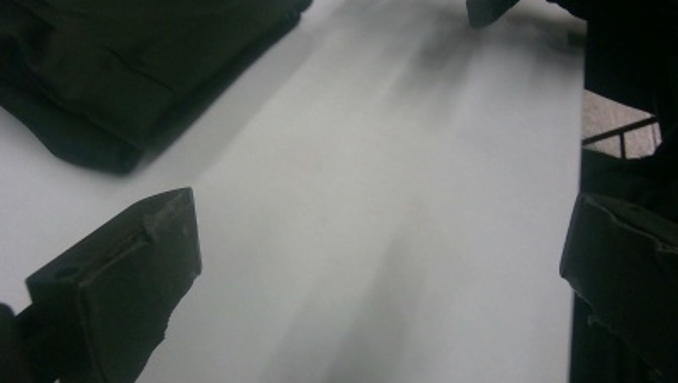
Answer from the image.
[request] Need depth of point (612, 304) from the camera. Report lengths in mm.
[reply] 73 millimeters
[request] If I drew a straight line from point (324, 46) to point (222, 129), how long would it be in mm?
[reply] 105 millimeters
[request] Now find how far point (560, 105) is from point (612, 304). Report lengths in mm.
[reply] 252 millimeters
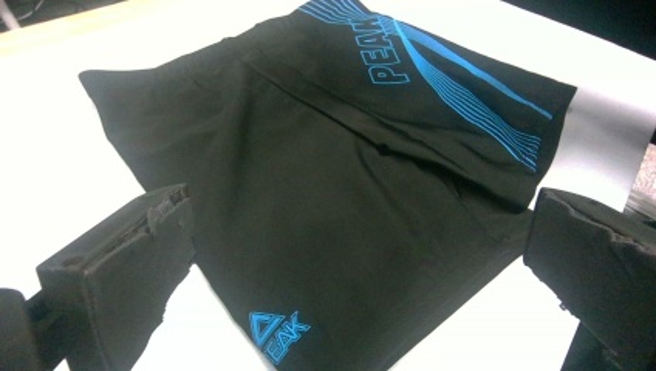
[request] Need depth of point (135, 68) from the camera. Report lengths in mm.
[reply] 324 millimeters
[request] If I drew a straight line from point (30, 260) to point (265, 51), how long would it be in mm?
[reply] 267 millimeters
[request] Now find how far point (597, 184) is from point (574, 354). Report lengths in mm.
[reply] 158 millimeters
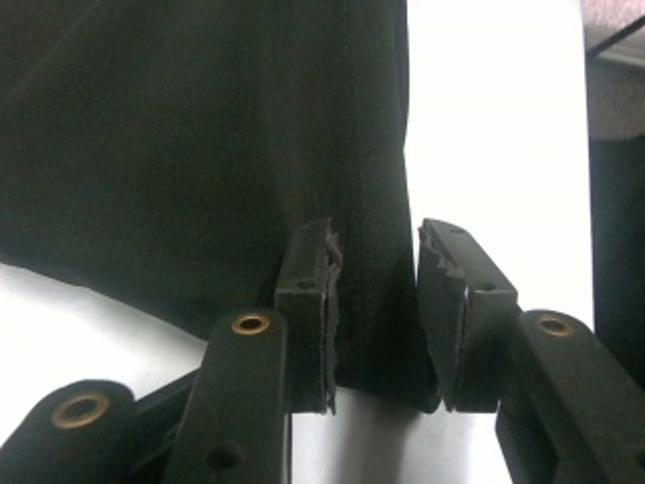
[request] Need depth of point (619, 73) from the camera. Report lengths in mm.
[reply] 924 millimeters
[request] If I drew a straight line from point (329, 87) to point (19, 194), how long would it be in mm?
[reply] 87 millimeters
[request] Now find how far point (224, 85) is from point (468, 124). Report lengths in mm.
[reply] 84 millimeters
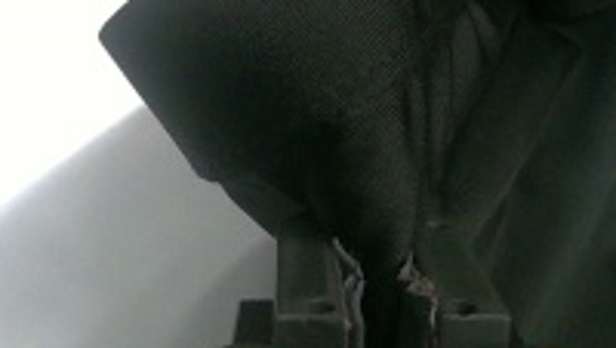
[request] Need depth of point (608, 294) from the camera. Report lengths in mm.
[reply] 232 millimeters
[request] If I drew a straight line from point (334, 13) to point (608, 294), how long would it be in mm?
[reply] 181 millimeters
[request] Now find how far point (140, 183) is from point (269, 60). Report lengths in mm.
[reply] 123 millimeters
